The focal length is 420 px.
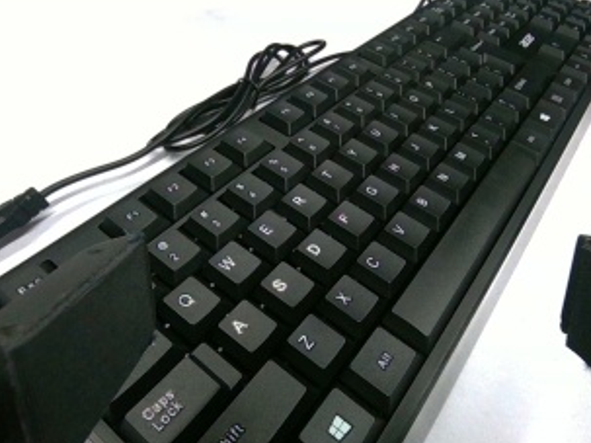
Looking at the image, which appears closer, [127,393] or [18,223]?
[127,393]

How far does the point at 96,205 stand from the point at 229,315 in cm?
9.1

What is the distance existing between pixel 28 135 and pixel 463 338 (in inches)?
8.68

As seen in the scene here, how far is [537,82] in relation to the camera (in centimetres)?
23.5

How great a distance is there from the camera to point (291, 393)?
0.388 ft

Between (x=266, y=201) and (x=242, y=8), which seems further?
(x=242, y=8)

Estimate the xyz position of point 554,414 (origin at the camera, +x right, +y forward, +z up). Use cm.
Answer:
(8.4, 13.2, -6.3)

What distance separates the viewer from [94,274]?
0.07 m

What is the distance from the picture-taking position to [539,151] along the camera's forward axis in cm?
19.5

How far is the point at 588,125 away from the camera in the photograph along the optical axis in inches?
9.47

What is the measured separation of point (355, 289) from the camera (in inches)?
5.53

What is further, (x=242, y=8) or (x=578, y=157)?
(x=242, y=8)

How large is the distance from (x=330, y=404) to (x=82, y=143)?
17.4 centimetres

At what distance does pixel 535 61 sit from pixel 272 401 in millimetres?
254

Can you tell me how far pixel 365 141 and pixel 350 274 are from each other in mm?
73

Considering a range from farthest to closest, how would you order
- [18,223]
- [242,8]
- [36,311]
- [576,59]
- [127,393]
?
1. [242,8]
2. [576,59]
3. [18,223]
4. [127,393]
5. [36,311]

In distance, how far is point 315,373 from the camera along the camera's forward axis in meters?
0.12

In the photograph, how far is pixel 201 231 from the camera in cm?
15.4

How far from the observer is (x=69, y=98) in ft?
0.78

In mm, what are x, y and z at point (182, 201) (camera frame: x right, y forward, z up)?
(-42, 161, 7)

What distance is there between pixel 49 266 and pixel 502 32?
0.953 ft

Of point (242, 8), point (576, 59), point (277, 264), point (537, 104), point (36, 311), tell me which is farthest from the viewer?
point (242, 8)

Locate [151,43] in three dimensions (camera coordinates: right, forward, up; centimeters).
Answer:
(-9.5, 28.4, 11.7)
